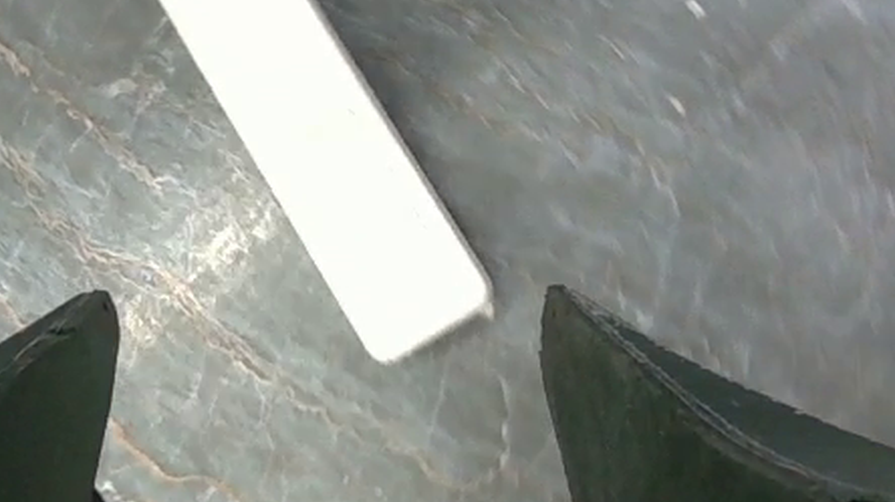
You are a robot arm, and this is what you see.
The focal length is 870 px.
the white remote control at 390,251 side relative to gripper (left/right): Right
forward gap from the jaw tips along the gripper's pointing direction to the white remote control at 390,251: 51 millimetres
